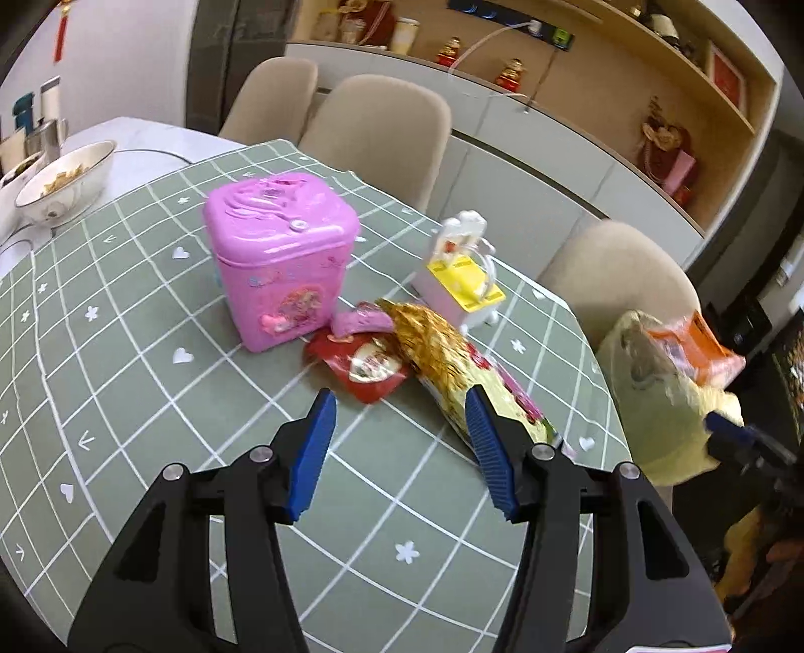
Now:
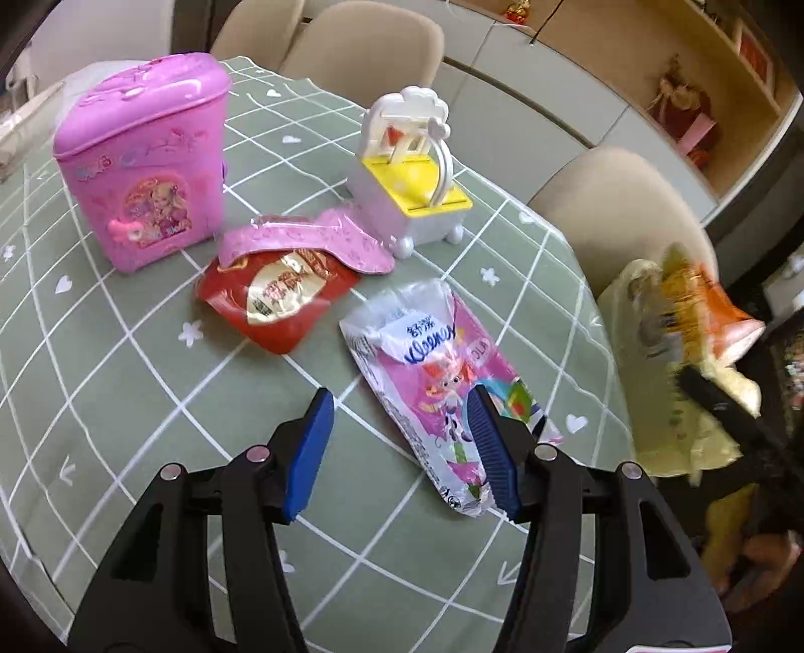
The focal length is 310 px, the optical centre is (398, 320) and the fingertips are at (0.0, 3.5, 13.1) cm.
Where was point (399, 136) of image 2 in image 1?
[453, 246]
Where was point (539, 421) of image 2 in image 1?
[559, 444]
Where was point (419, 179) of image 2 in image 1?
[469, 280]
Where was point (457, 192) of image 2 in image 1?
[494, 287]
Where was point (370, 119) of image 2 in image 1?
[436, 239]
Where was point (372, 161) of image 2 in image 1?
[434, 267]
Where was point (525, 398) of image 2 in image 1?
[549, 429]
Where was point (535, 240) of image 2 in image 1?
[546, 313]
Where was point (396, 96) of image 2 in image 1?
[454, 221]
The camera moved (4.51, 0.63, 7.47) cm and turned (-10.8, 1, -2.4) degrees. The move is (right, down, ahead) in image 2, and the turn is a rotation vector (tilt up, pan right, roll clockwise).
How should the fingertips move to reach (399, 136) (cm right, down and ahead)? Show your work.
Same point in image 1: (453, 246)
Lens distortion: large, but it has little effect on this depth
Without the rotation = (453, 246) rotated by (10.8, -1, 2.4) degrees = (455, 183)
Shift in x = 455 - 399 = 56 px
Pixels from centre = 455 - 398 = 57 px
Depth = (focal length · move right - pixels from centre · move ahead) / shift = (310 · 4.51 - 57 · 7.47) / 56 = (1398.1 - 425.79) / 56 = 972.31 / 56 = 17.4 cm
Right of the camera ≈ 0.1 cm
Down from the camera ≈ -11.9 cm
From the fingertips = (right, down, depth) - fingertips = (0.1, -11.9, 17.4) - (0.0, 3.5, 13.1) = (0.1, -15.4, 4.3) cm
Is that point where the fingertips would close? no
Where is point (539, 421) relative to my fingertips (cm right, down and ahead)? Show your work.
Same point in image 1: (559, 444)
Lens distortion: too large to triangulate
Depth by eye ≈ 14.1 cm
Right of the camera ≈ 7.2 cm
Down from the camera ≈ 5.2 cm
From the fingertips = (right, down, depth) - fingertips = (7.2, 5.2, 14.1) - (0.0, 3.5, 13.1) = (7.2, 1.7, 1.0) cm
Is that point where the fingertips would close? no
